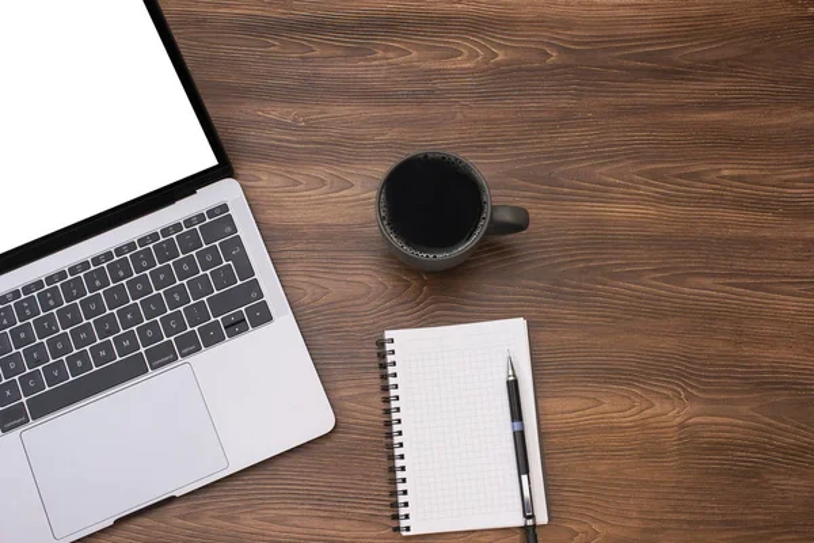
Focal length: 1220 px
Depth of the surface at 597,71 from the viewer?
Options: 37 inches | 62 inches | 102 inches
37 inches

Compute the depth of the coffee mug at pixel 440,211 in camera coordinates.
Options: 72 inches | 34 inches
34 inches

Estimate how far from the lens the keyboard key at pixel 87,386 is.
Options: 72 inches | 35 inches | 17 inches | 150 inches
35 inches

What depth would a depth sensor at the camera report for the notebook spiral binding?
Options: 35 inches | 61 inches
35 inches

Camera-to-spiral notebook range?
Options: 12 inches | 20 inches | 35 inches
35 inches

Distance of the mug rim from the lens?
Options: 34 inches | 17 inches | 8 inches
34 inches

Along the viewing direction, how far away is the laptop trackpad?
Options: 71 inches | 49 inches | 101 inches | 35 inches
35 inches

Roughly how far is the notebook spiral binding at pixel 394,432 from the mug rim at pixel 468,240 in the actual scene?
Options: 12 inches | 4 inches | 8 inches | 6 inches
6 inches

